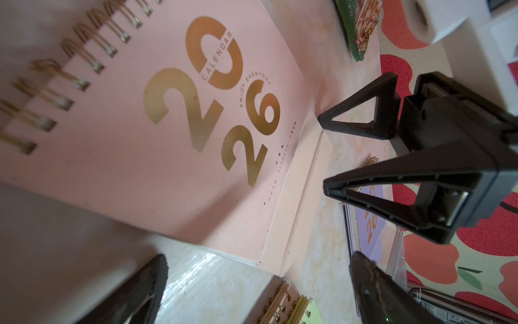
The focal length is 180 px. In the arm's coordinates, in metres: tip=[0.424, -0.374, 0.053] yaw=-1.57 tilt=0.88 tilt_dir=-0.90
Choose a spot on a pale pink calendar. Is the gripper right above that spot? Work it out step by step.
Pale pink calendar: pixel (168, 150)
Spot straight below the gripper: (225, 244)
Error right in the image ≈ -0.038 m
Error up in the image ≈ 0.054 m
Image right, in the arm's axes = (cos(yaw), sin(yaw)) = (cos(-1.57), sin(-1.57)) = (0.001, -1.000)
Image up, in the arm's axes = (-sin(yaw), cos(yaw)) = (1.000, 0.001)
Move = error right × image right + error up × image up = -0.038 × (0.001, -1.000) + 0.054 × (1.000, 0.001) = (0.054, 0.038) m
New position = tip + move = (0.424, -0.374) + (0.054, 0.038) = (0.478, -0.336) m
Distance to move = √(0.054² + 0.038²) = 0.066 m
Lined up (within 0.02 m)? 0.066 ≥ 0.02, so no
